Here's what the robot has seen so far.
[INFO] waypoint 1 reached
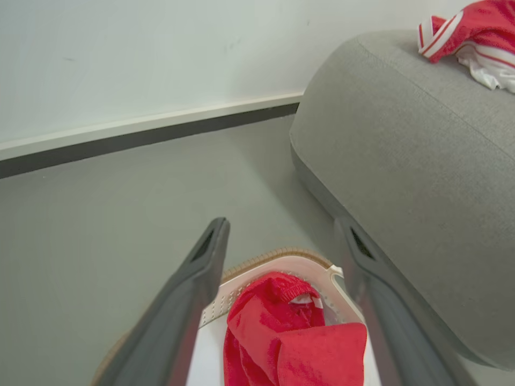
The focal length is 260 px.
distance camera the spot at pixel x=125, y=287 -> 41.2 centimetres.
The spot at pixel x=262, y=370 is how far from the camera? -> 29.3 centimetres.
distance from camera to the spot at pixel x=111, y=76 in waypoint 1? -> 46.3 centimetres.
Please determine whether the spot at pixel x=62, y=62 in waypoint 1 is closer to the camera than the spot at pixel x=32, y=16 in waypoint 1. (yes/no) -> No.
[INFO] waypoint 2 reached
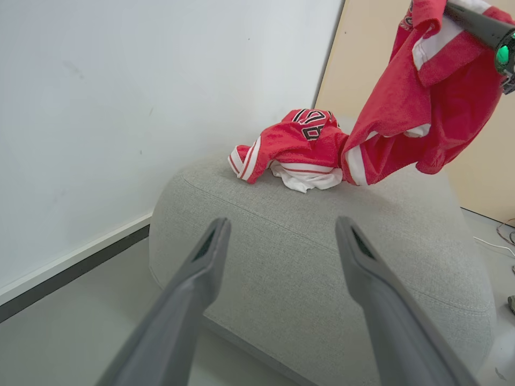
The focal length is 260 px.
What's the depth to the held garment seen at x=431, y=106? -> 30.5 centimetres.
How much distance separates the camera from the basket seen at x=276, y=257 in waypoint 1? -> 33.5 centimetres.
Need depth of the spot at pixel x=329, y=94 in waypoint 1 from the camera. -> 43.0 centimetres.
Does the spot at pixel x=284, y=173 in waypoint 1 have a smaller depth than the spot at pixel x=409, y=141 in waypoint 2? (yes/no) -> No.
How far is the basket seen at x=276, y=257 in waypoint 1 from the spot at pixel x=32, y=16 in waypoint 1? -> 45.2 centimetres.
